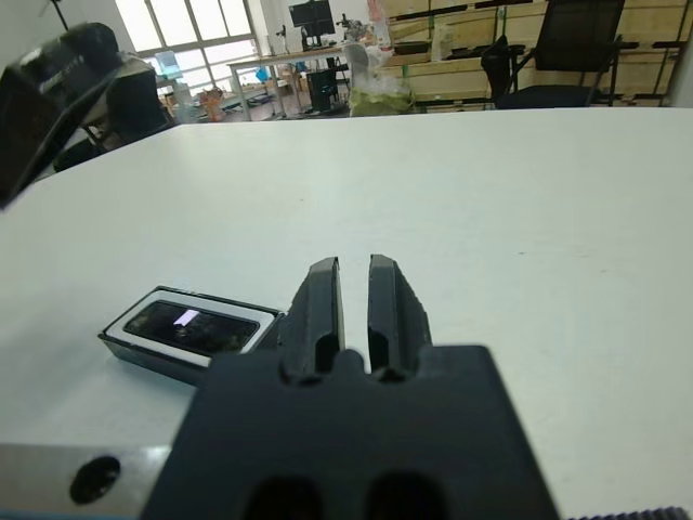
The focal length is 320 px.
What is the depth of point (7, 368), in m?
0.212
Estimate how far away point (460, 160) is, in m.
0.402
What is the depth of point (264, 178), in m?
0.453
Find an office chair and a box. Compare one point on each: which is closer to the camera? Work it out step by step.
Office chair: pixel (573, 49), depth ≈ 186.5 cm
Box: pixel (164, 350), depth ≈ 17.8 cm
Compare the depths: 17.8 < 186.5
Closer: box
